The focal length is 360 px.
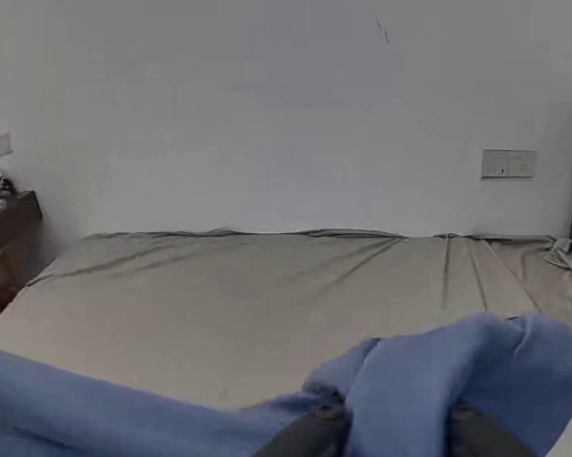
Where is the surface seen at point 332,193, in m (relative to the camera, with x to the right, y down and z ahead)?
(0.148, -0.113, 1.170)

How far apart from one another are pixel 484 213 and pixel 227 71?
93.8 cm

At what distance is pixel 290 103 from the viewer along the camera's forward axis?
1.068 m

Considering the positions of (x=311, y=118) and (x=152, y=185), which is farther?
(x=152, y=185)

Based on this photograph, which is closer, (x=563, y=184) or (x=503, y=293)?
(x=503, y=293)

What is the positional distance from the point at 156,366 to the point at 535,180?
119.7 cm

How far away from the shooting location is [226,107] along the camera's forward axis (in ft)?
3.702

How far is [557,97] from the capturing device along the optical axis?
0.816 meters

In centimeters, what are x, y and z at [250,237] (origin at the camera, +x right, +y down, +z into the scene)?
(-12.7, 3.2, 129.0)

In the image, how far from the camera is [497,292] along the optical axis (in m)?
0.810

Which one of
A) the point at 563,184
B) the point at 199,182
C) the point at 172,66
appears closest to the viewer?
the point at 563,184

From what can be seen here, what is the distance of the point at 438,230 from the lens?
1.127 m

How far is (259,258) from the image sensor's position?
3.784 ft

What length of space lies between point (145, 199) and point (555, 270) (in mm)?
1444

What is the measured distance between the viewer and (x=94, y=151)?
1345mm

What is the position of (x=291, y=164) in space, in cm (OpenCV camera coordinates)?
(1.4, -20.4, 116.1)

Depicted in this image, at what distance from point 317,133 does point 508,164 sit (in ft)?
1.974

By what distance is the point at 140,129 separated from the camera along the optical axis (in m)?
1.249

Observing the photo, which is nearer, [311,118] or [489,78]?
[489,78]

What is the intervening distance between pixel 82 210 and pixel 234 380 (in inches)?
46.63

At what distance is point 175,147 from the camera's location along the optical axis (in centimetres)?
124.3

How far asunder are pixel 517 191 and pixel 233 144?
936 mm

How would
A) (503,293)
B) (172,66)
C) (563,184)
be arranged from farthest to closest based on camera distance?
1. (172,66)
2. (563,184)
3. (503,293)
